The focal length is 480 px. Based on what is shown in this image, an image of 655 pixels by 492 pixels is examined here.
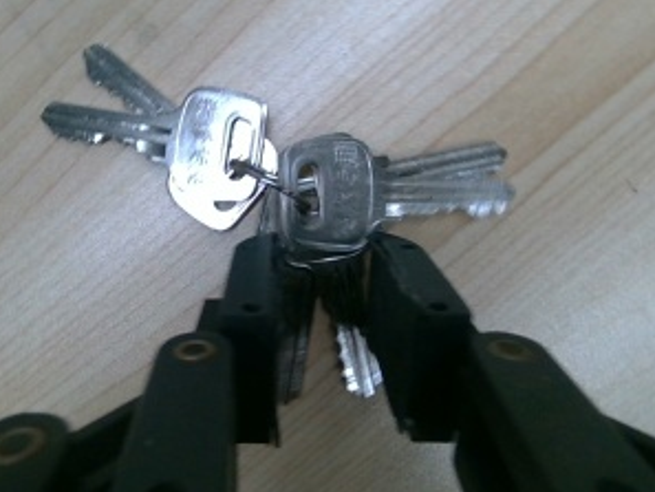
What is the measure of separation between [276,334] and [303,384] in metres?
0.04

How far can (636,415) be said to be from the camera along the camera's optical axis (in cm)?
11.8

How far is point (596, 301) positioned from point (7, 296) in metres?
0.14

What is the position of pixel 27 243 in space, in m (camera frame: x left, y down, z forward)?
(0.069, -0.001, 0.103)

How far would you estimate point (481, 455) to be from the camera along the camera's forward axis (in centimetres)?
6.8

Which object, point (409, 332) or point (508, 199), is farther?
point (508, 199)

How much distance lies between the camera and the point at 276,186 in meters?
0.09

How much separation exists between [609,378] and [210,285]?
94mm

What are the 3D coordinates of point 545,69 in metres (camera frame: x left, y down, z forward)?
(-0.048, -0.039, 0.112)

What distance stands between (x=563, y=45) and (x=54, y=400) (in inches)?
5.58

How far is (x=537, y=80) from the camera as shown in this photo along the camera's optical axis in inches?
4.40

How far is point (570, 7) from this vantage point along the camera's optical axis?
4.39 inches

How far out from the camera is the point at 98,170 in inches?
4.07

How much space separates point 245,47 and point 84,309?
0.07 m

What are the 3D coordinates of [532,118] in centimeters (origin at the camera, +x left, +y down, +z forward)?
(-4.5, -2.9, 11.2)

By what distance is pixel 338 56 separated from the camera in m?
0.11

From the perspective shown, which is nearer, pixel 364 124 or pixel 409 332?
pixel 409 332

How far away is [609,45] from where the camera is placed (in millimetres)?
113

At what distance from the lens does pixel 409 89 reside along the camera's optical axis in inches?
4.30

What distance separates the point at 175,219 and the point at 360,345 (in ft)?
0.16
